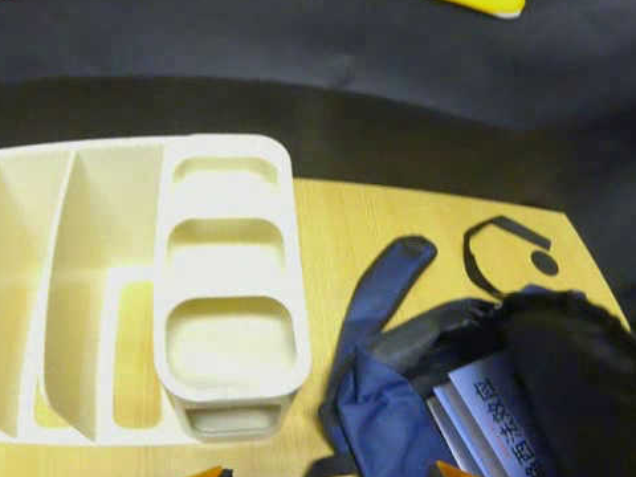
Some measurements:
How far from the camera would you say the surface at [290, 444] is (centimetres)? 31.0 centimeters.
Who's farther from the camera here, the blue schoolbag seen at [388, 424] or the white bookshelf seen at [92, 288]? The white bookshelf.
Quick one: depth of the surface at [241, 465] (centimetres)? 28.8 centimeters.
